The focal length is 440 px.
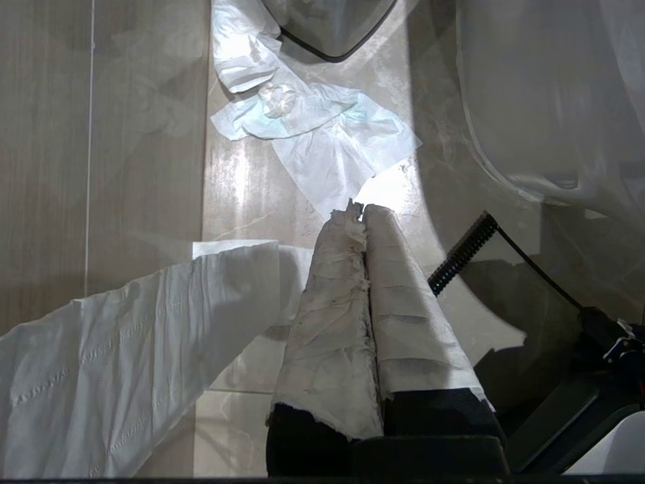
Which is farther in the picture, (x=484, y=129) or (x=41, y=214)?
(x=484, y=129)

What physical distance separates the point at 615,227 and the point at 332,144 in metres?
0.39

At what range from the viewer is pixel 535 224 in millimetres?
583

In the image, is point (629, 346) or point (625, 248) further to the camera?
point (625, 248)

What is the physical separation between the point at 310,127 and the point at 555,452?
0.46m

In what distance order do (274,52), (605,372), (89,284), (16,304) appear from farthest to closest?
(274,52)
(605,372)
(89,284)
(16,304)

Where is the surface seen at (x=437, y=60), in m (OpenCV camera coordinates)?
(0.156, -0.245, 0.592)

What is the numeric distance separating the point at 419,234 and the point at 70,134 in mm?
435

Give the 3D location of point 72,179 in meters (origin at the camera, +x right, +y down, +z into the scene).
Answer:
(-0.175, -0.043, 0.301)

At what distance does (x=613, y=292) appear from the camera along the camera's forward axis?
58.1 centimetres

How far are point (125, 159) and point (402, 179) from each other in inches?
14.04

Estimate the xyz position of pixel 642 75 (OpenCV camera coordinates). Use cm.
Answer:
(18.2, -9.4, 24.8)

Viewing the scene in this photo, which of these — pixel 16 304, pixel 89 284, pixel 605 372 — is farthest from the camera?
pixel 605 372

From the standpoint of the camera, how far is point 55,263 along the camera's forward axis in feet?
0.95

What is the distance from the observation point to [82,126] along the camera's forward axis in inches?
12.20

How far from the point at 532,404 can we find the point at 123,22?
660mm

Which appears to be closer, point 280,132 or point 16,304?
point 16,304

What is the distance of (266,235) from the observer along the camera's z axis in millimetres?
604

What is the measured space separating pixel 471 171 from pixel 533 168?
0.311ft

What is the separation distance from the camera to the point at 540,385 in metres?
0.61

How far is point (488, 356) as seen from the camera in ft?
1.98

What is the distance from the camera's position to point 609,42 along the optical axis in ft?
0.91

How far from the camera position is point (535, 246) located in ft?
1.91
